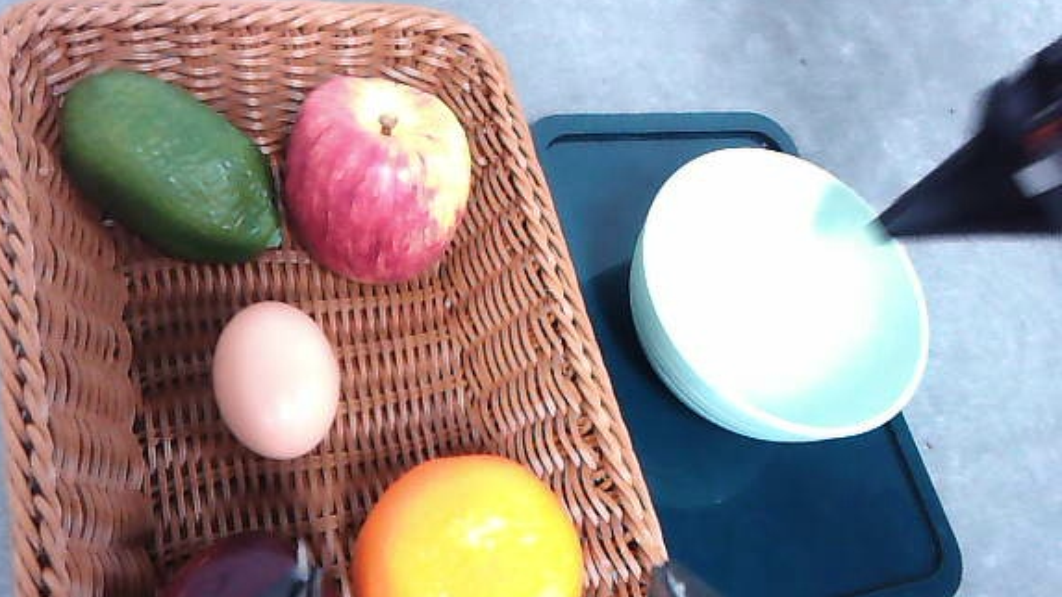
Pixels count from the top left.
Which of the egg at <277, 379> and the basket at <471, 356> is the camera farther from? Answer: the basket
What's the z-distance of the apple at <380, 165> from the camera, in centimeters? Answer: 29.7 centimeters
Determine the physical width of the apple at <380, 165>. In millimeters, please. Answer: 67 millimeters
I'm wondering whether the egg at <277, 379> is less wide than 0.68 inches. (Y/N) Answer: N
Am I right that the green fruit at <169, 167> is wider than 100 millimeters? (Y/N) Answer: N
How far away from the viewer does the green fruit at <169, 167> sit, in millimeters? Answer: 293 millimeters
